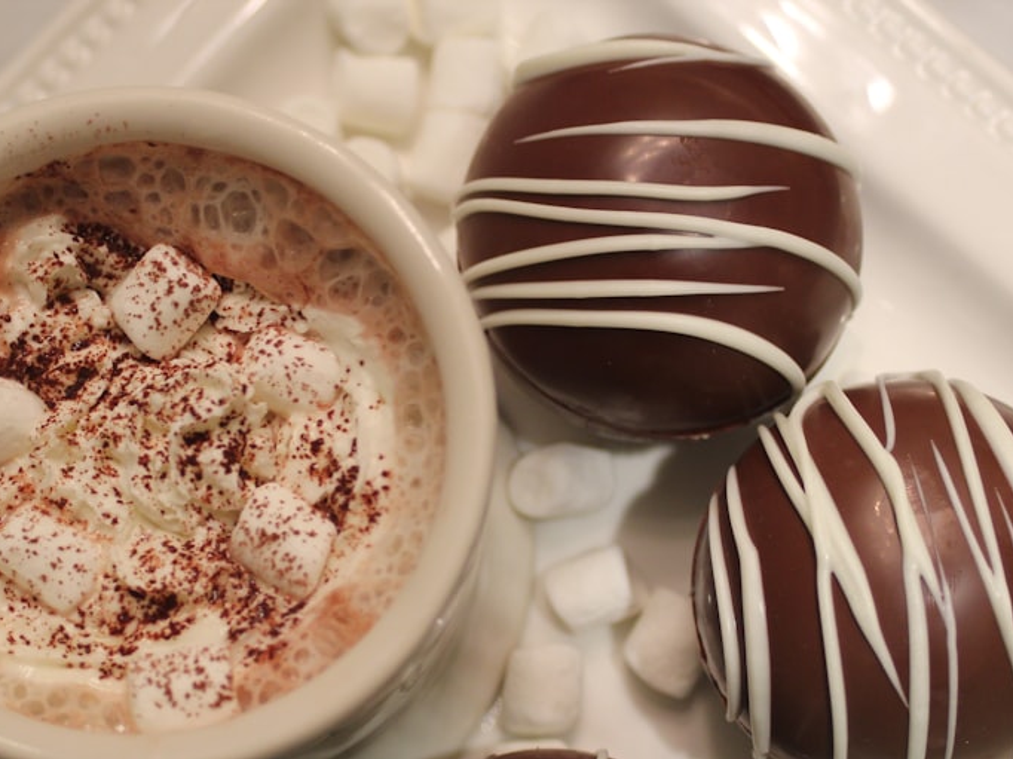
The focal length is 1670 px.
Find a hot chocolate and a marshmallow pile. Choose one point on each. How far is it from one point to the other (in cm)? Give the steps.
Hot chocolate: at (144, 441), depth ≈ 22.0 cm
Marshmallow pile: at (140, 465), depth ≈ 22.1 cm
Offset across the image ≈ 0.3 cm
Depth offset = 22.1 − 22.0 = 0.1 cm
Distance = √(offset across the image² + depth offset²) = √(0.3² + 0.1²) = 0.3 cm
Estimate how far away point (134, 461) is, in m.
0.22
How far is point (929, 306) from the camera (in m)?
0.28
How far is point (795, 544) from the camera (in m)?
0.23
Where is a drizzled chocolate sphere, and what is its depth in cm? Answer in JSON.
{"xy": [908, 590], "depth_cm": 22.6}
